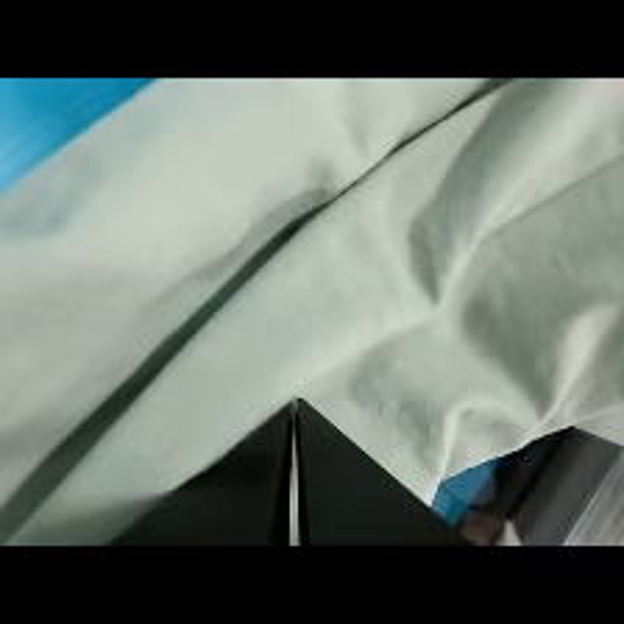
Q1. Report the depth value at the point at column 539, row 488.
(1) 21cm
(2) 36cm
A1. (2) 36cm

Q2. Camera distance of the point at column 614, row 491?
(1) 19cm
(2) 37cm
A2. (2) 37cm

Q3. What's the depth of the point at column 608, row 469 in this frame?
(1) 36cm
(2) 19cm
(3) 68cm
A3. (1) 36cm

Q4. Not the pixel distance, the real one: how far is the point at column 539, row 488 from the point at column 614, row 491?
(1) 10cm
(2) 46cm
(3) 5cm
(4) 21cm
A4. (3) 5cm

